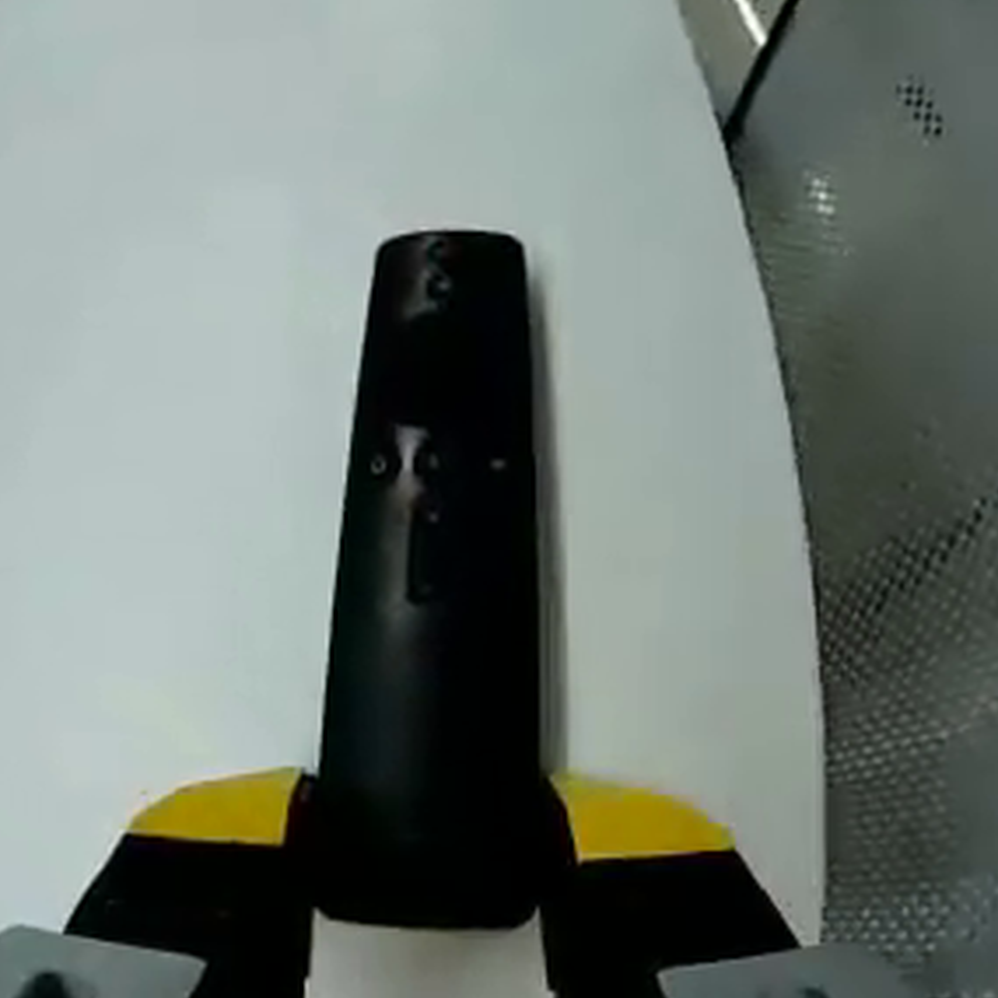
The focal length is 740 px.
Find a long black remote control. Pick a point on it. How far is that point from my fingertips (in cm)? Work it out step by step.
Where the fingertips would meet: pixel (422, 691), depth ≈ 12.4 cm
Long black remote control: pixel (435, 817), depth ≈ 10.1 cm
Forward = object depth - fingertip depth = 10.1 - 12.4 = -2.3 cm
Right of the fingertips ≈ 0.2 cm
Down from the fingertips ≈ 1.2 cm
Total distance = √(forward² + right² + down²) = √((-2.3)² + 0.2² + 1.2²) = 2.6 cm
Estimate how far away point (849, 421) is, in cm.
17.4
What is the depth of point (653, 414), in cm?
17.0
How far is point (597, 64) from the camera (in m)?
0.252
